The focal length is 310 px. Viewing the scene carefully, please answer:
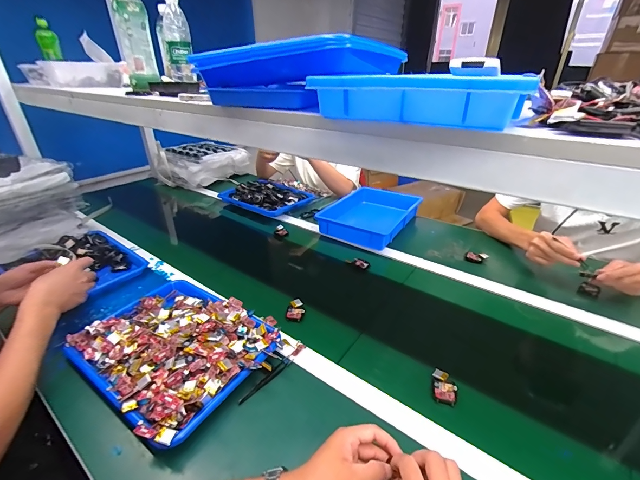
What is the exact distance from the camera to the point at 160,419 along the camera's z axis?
1.424ft

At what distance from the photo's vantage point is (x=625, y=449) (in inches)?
26.37

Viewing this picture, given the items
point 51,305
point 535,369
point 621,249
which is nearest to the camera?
point 51,305

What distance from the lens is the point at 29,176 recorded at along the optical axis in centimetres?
84.9

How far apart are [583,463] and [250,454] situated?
46.9 centimetres

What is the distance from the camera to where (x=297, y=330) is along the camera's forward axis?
629mm

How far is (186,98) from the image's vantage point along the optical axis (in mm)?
553

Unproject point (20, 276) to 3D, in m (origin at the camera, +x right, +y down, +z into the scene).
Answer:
(-0.573, 0.069, 0.603)

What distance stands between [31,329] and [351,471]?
517 mm

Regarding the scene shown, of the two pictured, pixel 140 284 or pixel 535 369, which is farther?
pixel 535 369

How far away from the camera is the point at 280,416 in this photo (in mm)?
512

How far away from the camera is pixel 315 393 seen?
1.764 ft

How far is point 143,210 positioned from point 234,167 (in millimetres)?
443

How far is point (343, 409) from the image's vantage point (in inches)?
20.80

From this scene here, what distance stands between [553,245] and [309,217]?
68.8cm

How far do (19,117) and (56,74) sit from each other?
32.3 cm

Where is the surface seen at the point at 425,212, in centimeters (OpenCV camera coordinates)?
(82.1, -21.3, 245.3)

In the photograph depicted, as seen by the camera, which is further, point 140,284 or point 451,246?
point 451,246

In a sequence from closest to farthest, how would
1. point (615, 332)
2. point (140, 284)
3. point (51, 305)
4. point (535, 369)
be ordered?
point (51, 305), point (615, 332), point (140, 284), point (535, 369)

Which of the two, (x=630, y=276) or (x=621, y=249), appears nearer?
(x=630, y=276)

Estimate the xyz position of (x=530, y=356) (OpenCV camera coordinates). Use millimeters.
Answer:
(650, 360, 968)

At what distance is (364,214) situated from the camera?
1.180m

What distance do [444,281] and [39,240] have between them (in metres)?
1.087
